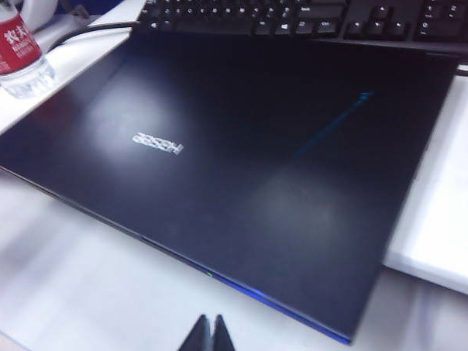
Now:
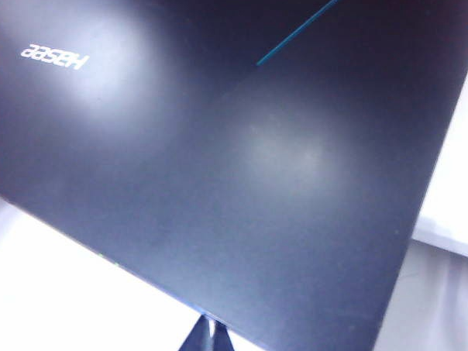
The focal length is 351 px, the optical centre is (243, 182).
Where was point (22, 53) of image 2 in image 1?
[133, 138]
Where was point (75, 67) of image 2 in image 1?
[174, 152]
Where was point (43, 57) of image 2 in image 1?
[149, 143]
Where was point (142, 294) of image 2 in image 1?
[207, 305]
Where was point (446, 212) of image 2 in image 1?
[409, 249]
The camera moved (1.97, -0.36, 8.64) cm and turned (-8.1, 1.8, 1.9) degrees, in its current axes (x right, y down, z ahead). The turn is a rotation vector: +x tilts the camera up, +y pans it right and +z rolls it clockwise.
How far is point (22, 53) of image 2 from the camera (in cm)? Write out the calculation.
Same point in image 1: (133, 138)
Lens distortion: small
Corrected for the turn = (133, 138) rotated by (8.1, -1.8, -1.9) degrees = (115, 90)
Parallax in x = 115 − 22 = 93 px
Pixels from centre = 115 − 243 = -128 px
Depth = (focal length × move right − pixels from centre × move ahead) ÷ parallax = (351 × 1.97 − (-128) × 8.64) ÷ 93 = (691.47 − (-1105.92)) ÷ 93 = 1797.39 ÷ 93 = 19.3 cm
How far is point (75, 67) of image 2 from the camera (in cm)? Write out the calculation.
Same point in image 1: (174, 152)
Lens distortion: small
Corrected for the turn = (174, 152) rotated by (8.1, -1.8, -1.9) degrees = (159, 103)
Parallax in x = 159 − 75 = 84 px
Pixels from centre = 159 − 243 = -84 px
Depth = (focal length × move right − pixels from centre × move ahead) ÷ parallax = (351 × 1.97 − (-84) × 8.64) ÷ 84 = (691.47 − (-725.76)) ÷ 84 = 1417.23 ÷ 84 = 16.9 cm
